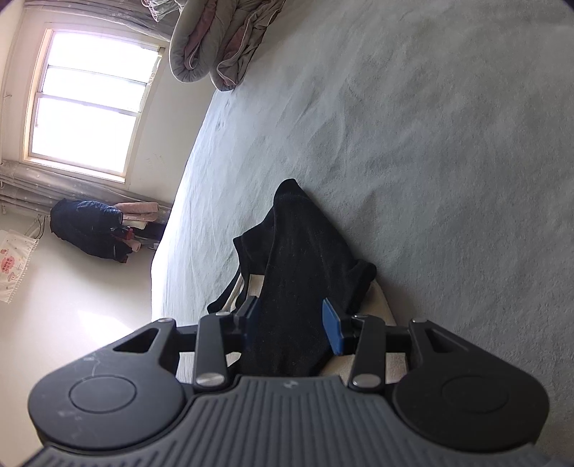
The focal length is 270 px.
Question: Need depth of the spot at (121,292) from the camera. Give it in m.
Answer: 2.13 m.

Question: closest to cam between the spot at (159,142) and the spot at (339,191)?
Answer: The spot at (339,191).

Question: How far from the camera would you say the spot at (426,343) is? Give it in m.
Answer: 0.07 m.

